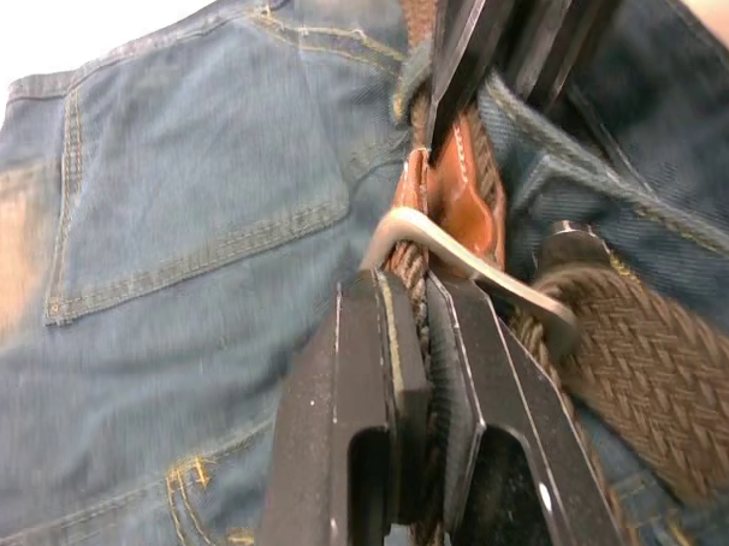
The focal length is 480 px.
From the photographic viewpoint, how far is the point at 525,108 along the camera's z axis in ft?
0.33

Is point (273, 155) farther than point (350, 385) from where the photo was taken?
Yes

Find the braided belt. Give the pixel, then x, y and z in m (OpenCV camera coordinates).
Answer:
(641, 374), at (0.053, 0.019, 0.089)

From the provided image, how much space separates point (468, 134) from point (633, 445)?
2.85 inches

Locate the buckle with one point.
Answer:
(466, 265)

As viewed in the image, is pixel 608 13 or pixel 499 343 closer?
pixel 499 343

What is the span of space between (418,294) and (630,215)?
0.06 m

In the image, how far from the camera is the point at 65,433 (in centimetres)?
17.8

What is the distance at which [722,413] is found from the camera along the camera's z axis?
0.09 m

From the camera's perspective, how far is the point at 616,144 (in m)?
0.14

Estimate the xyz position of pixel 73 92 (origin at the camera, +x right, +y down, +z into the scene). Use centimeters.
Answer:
(-16.9, -10.5, 27.5)

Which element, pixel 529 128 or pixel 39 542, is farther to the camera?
pixel 39 542

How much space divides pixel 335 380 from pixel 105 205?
0.21 meters

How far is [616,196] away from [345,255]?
0.09 metres

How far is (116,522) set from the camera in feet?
0.52

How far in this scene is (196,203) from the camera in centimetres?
21.1

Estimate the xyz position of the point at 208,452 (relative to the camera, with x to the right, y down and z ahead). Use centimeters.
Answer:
(-5.2, 5.9, 15.6)

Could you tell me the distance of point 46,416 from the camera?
18.3 centimetres

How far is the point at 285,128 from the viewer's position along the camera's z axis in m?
0.21
